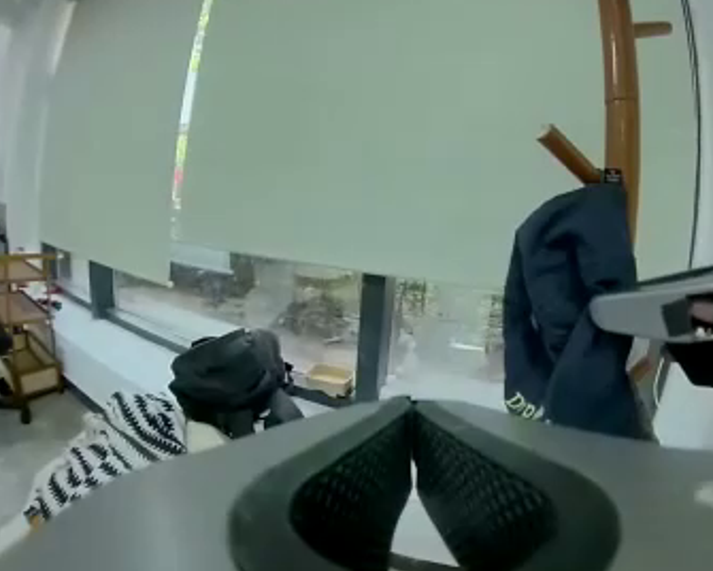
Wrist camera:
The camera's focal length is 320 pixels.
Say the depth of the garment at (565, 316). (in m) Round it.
0.21 m
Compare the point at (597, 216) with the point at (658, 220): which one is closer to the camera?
the point at (597, 216)
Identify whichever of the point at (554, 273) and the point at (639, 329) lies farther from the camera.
the point at (554, 273)
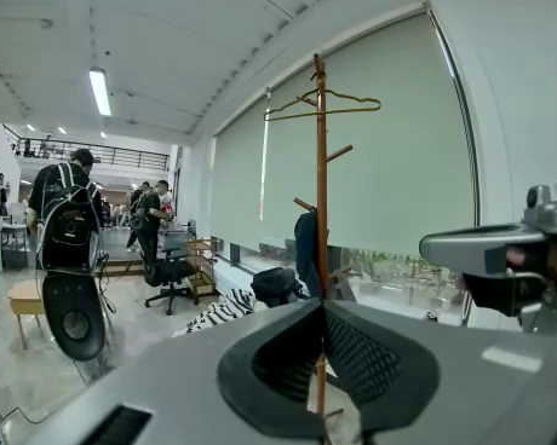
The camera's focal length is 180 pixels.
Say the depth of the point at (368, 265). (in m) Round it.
1.27 m
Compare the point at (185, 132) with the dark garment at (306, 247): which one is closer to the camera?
the dark garment at (306, 247)
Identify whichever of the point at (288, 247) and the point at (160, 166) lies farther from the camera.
the point at (160, 166)
